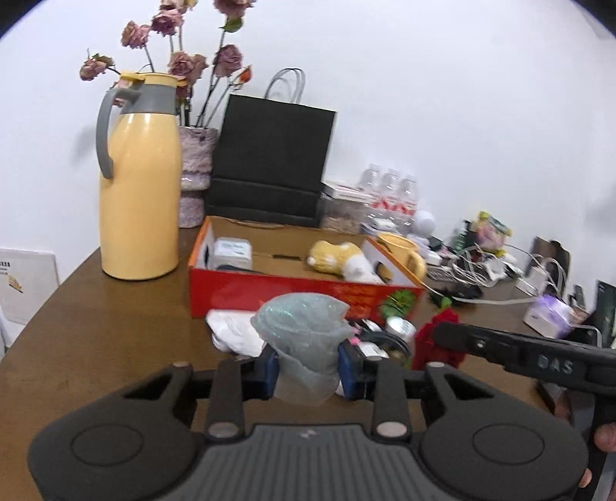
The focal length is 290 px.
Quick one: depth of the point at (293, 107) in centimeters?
Close to 55.0 cm.

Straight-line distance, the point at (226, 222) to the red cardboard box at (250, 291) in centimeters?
I get 23.0 cm.

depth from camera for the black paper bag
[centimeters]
Looks like 59.0 cm.

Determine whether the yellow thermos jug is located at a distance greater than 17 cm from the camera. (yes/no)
Yes

